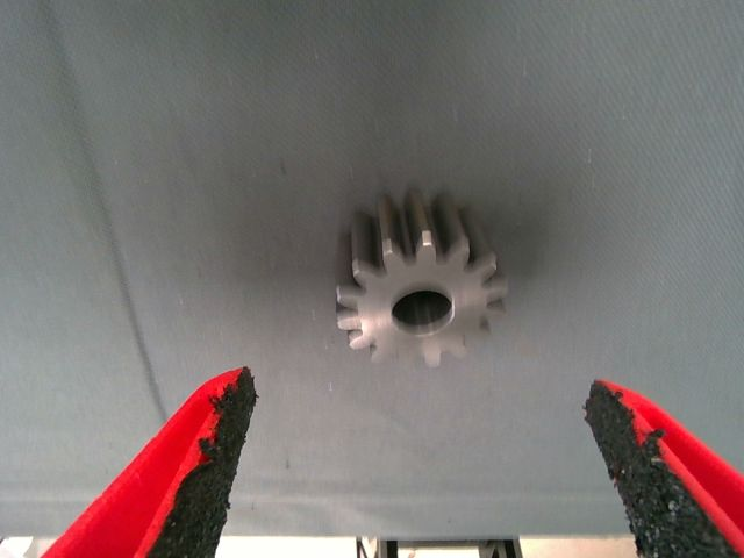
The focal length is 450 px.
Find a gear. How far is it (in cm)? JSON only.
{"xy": [421, 280], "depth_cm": 10.0}
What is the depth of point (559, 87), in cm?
10.0
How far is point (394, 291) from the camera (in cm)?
10.1
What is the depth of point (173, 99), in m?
0.10
